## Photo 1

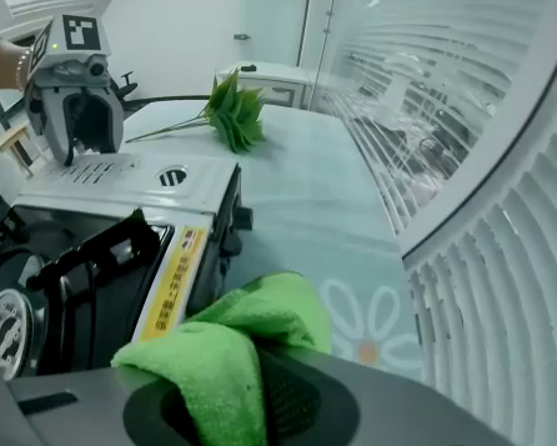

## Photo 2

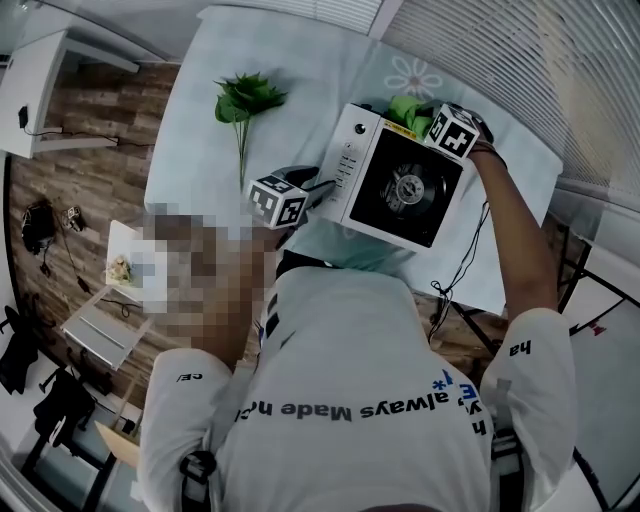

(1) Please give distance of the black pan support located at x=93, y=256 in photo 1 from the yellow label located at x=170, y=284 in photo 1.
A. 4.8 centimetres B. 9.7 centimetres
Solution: A.
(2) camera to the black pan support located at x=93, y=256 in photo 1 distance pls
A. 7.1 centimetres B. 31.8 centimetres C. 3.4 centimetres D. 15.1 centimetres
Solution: A.
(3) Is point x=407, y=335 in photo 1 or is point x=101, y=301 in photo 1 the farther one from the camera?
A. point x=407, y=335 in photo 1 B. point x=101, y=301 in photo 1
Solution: A.
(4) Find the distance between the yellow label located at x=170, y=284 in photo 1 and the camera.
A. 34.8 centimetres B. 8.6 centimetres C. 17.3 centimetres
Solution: B.
